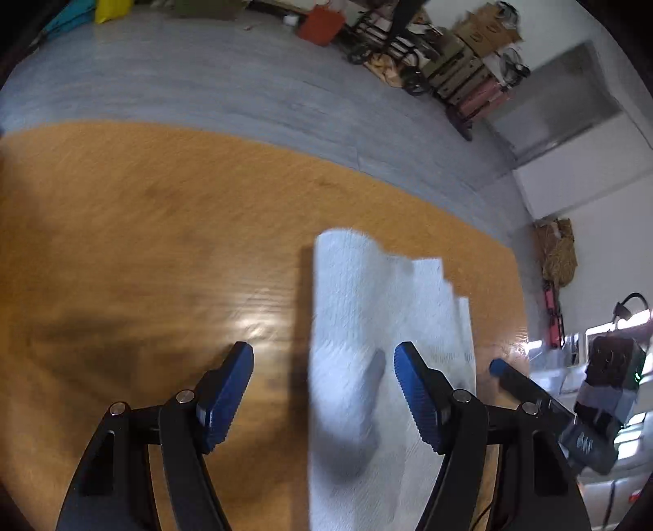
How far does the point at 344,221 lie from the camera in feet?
0.590

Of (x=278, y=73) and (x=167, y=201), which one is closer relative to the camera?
(x=167, y=201)

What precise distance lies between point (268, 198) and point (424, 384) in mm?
137

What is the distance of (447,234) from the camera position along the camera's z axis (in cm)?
24.7

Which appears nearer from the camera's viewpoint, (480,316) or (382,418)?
(382,418)

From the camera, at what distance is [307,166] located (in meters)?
0.177

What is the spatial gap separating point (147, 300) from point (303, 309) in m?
0.089

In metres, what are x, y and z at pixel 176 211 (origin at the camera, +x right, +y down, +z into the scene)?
(-0.084, -0.039, 0.124)

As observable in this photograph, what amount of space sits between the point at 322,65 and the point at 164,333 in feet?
5.052

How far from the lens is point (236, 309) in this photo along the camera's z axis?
12.9 cm

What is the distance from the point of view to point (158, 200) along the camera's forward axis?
120 millimetres

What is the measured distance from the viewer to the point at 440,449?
61 mm

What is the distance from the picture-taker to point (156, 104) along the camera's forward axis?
0.565m

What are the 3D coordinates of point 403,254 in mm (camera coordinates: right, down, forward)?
(66, -20, 202)

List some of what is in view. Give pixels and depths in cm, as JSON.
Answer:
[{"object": "wooden table", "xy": [143, 245], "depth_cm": 11.1}]

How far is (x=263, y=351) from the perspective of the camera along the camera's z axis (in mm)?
131

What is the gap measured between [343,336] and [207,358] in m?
0.072

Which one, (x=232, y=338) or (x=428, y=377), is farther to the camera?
(x=232, y=338)
